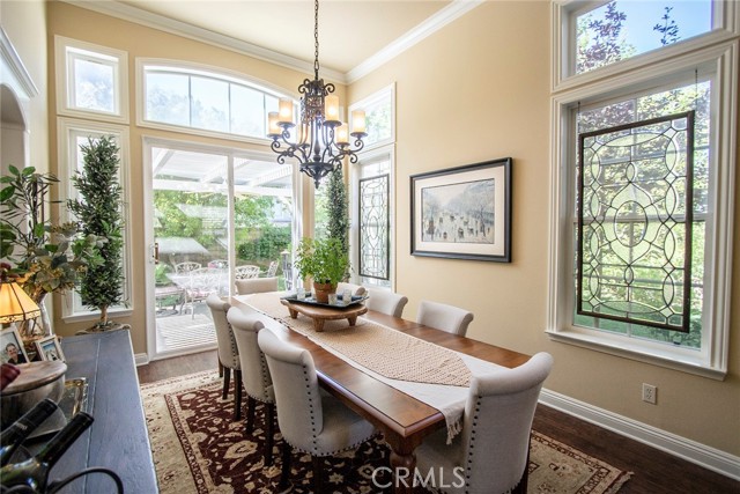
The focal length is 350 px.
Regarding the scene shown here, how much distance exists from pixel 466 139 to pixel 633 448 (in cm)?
287

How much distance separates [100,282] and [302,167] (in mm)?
2343

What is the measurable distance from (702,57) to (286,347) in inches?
117

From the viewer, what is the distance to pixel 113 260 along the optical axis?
136 inches

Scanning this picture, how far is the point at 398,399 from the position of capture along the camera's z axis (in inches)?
58.3

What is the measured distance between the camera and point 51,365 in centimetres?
120

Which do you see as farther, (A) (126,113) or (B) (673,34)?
(A) (126,113)

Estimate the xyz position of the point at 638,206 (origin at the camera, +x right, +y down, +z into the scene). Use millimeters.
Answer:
(1927, -290, 2494)

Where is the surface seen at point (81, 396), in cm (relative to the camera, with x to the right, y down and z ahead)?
(-120, 62, 144)

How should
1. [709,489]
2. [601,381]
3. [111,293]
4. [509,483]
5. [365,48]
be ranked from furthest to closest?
[365,48], [111,293], [601,381], [709,489], [509,483]

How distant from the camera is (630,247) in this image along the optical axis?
254cm

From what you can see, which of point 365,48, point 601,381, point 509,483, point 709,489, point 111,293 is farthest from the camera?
point 365,48

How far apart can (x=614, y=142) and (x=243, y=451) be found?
3433mm

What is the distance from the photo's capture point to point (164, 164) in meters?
4.12

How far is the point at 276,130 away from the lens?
2.68 metres

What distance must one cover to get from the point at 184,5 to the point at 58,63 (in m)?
1.35

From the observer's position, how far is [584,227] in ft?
9.07

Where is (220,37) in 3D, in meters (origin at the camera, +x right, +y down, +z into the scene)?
(-1.84, -2.57, 4.27)

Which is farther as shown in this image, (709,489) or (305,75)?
(305,75)

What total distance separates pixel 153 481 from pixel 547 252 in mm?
2931

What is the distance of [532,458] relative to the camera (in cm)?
223

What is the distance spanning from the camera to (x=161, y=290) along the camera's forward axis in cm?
414

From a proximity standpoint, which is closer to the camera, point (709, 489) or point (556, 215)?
point (709, 489)
